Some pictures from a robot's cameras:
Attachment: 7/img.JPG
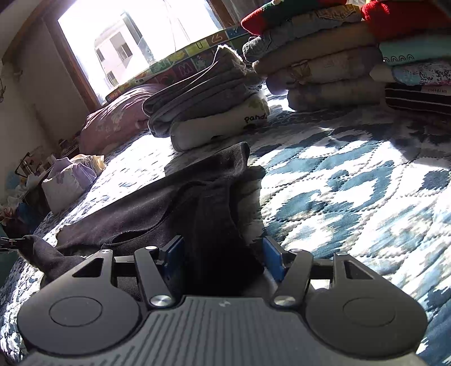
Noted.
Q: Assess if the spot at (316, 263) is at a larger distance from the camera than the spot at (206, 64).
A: no
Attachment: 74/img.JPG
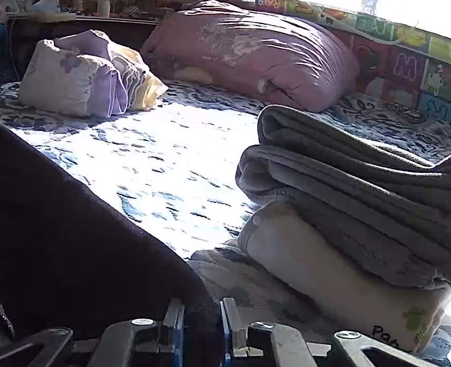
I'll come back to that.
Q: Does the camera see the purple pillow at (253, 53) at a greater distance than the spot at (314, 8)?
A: no
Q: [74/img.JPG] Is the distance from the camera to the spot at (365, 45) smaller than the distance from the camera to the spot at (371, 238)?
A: no
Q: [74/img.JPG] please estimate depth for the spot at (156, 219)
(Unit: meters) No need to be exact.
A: Close to 0.42 meters.
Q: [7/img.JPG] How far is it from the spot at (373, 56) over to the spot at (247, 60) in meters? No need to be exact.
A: I get 0.22 meters.
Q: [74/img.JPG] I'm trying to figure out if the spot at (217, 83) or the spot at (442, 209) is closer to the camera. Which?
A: The nearer one is the spot at (442, 209).
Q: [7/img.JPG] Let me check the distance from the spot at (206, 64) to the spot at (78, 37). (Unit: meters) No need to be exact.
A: Around 1.37 meters, point to point.
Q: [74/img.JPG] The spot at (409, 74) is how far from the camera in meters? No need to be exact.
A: 1.48 meters or so.
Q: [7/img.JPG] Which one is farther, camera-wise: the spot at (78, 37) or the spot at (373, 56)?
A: The spot at (78, 37), I'd say.
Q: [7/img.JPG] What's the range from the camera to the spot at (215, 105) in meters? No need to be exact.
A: The depth is 0.37 meters.
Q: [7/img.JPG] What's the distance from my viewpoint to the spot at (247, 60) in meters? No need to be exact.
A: Approximately 0.33 meters.
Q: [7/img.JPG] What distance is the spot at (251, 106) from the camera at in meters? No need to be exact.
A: That's 0.35 meters.
